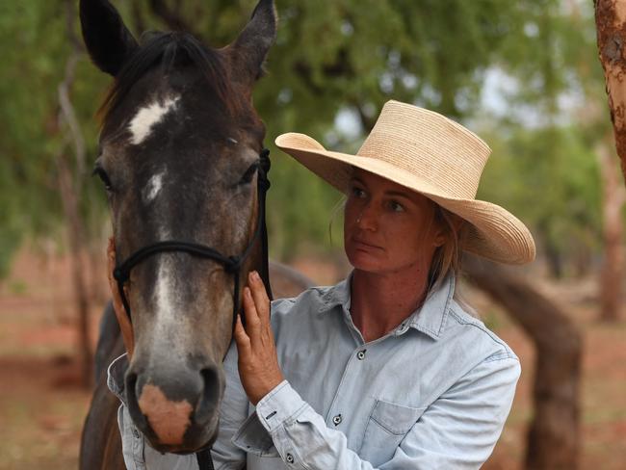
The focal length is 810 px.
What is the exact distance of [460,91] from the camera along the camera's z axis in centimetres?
663

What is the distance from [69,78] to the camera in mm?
5590

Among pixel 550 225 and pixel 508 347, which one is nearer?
pixel 508 347

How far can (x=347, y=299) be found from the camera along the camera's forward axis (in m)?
2.19

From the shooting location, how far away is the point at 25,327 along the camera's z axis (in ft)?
72.9

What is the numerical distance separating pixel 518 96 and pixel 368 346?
833 cm

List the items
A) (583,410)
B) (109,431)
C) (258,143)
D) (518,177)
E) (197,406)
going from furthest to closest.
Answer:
(518,177) → (583,410) → (109,431) → (258,143) → (197,406)

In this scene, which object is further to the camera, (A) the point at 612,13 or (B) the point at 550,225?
(B) the point at 550,225

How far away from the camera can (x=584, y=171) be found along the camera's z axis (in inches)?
1234

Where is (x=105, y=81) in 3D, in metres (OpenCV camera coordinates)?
(-1.62, -1.20, 6.32)

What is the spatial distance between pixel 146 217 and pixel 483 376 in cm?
90

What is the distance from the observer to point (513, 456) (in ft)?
27.5

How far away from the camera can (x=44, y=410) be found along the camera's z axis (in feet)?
35.4

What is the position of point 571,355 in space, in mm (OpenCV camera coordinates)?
(2250, 1052, 7055)

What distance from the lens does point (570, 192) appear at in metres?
31.9

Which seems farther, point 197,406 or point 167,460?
point 167,460

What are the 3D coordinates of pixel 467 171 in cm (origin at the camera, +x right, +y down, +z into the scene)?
(42, -17, 221)

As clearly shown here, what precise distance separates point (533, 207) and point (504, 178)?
2.09 metres

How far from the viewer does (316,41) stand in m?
5.45

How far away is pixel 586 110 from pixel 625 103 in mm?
16226

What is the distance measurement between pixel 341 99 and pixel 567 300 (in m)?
22.7

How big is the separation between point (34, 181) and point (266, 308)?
10.6 meters

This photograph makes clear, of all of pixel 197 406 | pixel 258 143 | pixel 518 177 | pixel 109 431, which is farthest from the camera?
pixel 518 177
